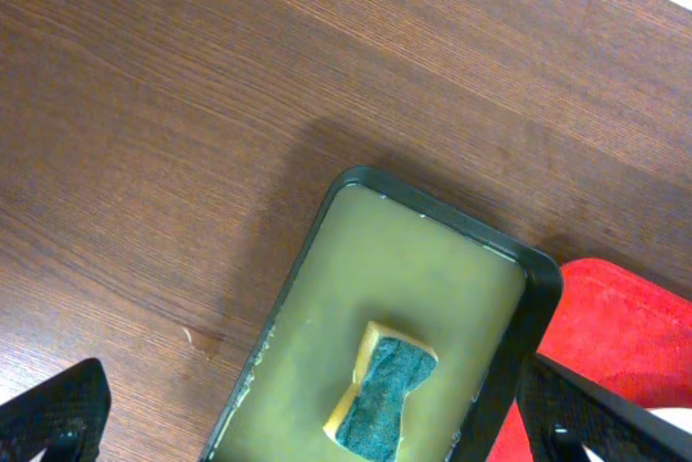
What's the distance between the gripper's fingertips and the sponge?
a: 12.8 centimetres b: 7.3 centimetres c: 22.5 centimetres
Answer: c
